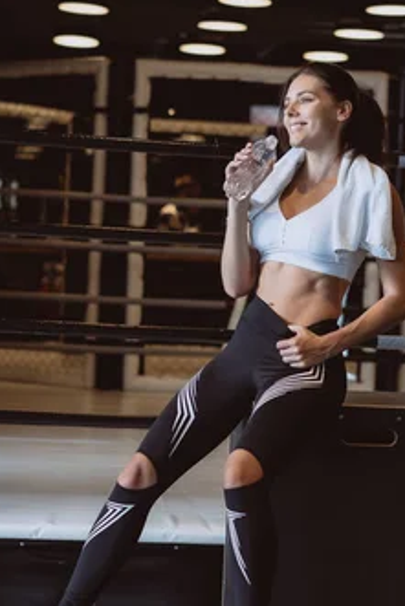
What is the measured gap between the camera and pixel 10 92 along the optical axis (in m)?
11.7

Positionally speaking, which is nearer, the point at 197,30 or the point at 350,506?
the point at 350,506

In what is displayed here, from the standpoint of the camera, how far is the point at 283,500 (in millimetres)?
3265

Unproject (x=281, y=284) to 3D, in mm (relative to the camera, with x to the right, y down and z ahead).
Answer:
(165, -38, 3236)

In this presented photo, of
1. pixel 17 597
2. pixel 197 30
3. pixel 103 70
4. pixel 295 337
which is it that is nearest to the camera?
pixel 295 337

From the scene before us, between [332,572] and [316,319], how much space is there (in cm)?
54

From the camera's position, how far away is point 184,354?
24.5 ft

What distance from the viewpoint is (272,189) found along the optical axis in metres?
3.27

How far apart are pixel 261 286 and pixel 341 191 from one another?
0.26 meters

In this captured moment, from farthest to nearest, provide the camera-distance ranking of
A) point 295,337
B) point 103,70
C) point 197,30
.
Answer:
point 197,30 > point 103,70 > point 295,337

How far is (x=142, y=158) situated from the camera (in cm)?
885

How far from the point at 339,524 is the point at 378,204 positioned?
2.25ft

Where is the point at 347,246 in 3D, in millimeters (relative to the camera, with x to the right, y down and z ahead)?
(299, -118, 3194)

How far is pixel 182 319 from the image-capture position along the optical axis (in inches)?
459

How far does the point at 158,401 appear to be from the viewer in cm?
789

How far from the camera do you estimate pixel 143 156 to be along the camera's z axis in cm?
875

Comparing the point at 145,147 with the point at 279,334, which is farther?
the point at 145,147

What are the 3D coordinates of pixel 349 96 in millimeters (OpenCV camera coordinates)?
(313, -442, 3298)

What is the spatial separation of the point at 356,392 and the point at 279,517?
421 millimetres

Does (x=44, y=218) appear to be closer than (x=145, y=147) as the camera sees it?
No

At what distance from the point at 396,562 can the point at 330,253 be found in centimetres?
68

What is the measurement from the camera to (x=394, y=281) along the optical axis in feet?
10.6

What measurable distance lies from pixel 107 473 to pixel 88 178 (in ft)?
19.6
